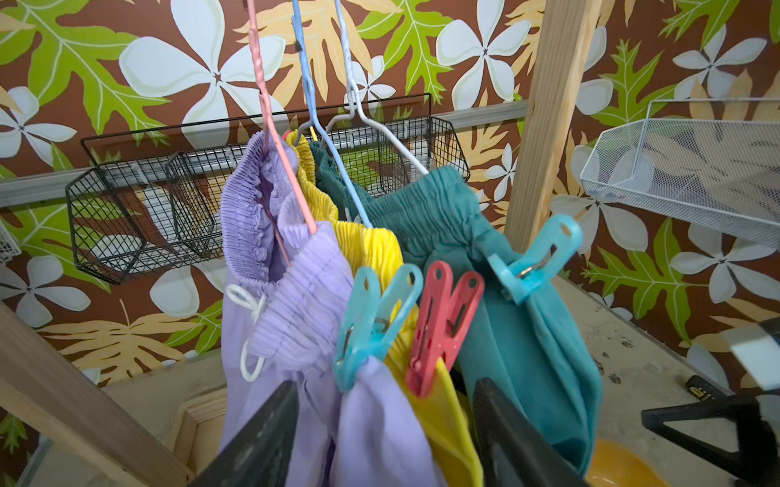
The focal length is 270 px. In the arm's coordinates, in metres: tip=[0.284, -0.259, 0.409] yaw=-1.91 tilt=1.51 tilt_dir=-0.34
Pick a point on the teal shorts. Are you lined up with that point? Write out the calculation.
Teal shorts: at (527, 338)
Going straight down, the gripper lands at: (388, 395)
Error right in the picture ≈ 0.063 m
Error up in the picture ≈ 0.029 m
Picture right, in the arm's axes = (cos(yaw), sin(yaw)) = (cos(-1.91), sin(-1.91)) = (-0.333, -0.943)
Picture up, in the arm's axes = (-sin(yaw), cos(yaw)) = (0.943, -0.333)
Move = error right * picture right + error up * picture up = 0.063 * (-0.333, -0.943) + 0.029 * (0.943, -0.333) = (0.006, -0.069) m
Goal = tip + move = (0.284, -0.259) + (0.006, -0.069) = (0.290, -0.328) m
Distance to move = sqrt(0.006^2 + (-0.069)^2) = 0.069 m
Lined up (within 0.02 m)? 0.069 >= 0.02, so no
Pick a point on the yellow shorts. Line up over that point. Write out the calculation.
Yellow shorts: at (375, 248)
Going straight down, the gripper lands at: (388, 395)
Error right in the picture ≈ -0.005 m
Error up in the picture ≈ 0.065 m
Picture right, in the arm's axes = (cos(yaw), sin(yaw)) = (cos(-1.91), sin(-1.91)) = (-0.333, -0.943)
Picture up, in the arm's axes = (-sin(yaw), cos(yaw)) = (0.943, -0.333)
Move = error right * picture right + error up * picture up = -0.005 * (-0.333, -0.943) + 0.065 * (0.943, -0.333) = (0.063, -0.017) m
Goal = tip + move = (0.284, -0.259) + (0.063, -0.017) = (0.347, -0.276) m
Distance to move = sqrt(0.063^2 + (-0.017)^2) = 0.065 m
Lined up to begin with (within 0.02 m)? 0.065 >= 0.02, so no
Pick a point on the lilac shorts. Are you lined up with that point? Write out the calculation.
Lilac shorts: at (295, 295)
Going straight down, the gripper lands at: (388, 395)
Error right in the picture ≈ -0.038 m
Error up in the picture ≈ 0.033 m
Picture right, in the arm's axes = (cos(yaw), sin(yaw)) = (cos(-1.91), sin(-1.91)) = (-0.333, -0.943)
Picture up, in the arm's axes = (-sin(yaw), cos(yaw)) = (0.943, -0.333)
Move = error right * picture right + error up * picture up = -0.038 * (-0.333, -0.943) + 0.033 * (0.943, -0.333) = (0.044, 0.025) m
Goal = tip + move = (0.284, -0.259) + (0.044, 0.025) = (0.328, -0.234) m
Distance to move = sqrt(0.044^2 + 0.025^2) = 0.051 m
Lined up (within 0.02 m)? 0.051 >= 0.02, so no
